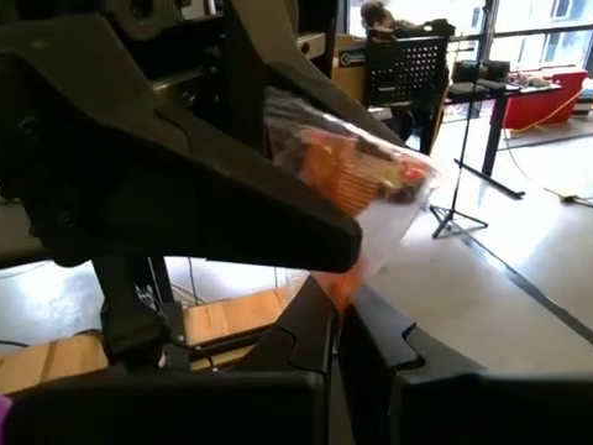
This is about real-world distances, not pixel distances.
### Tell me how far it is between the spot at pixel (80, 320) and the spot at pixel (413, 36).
7.3 feet

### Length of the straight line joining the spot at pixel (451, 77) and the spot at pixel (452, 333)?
5.1 feet

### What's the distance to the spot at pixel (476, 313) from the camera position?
6.4 feet

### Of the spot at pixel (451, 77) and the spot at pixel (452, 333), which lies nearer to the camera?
the spot at pixel (452, 333)

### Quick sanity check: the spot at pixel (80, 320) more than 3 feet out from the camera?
yep

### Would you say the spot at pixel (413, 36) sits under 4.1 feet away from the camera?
nope

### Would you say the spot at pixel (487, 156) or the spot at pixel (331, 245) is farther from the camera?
the spot at pixel (487, 156)

